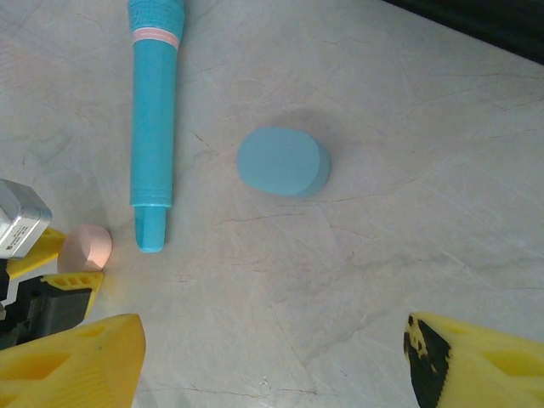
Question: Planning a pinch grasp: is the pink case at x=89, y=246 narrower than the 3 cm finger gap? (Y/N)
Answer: N

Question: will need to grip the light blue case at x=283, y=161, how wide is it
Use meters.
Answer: 0.041 m

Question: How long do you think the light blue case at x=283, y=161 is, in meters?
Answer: 0.061 m

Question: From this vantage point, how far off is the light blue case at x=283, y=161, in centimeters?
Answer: 20.3 cm

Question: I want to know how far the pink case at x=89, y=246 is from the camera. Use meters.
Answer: 0.298 m

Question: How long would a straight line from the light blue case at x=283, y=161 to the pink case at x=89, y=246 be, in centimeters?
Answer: 20.4 cm

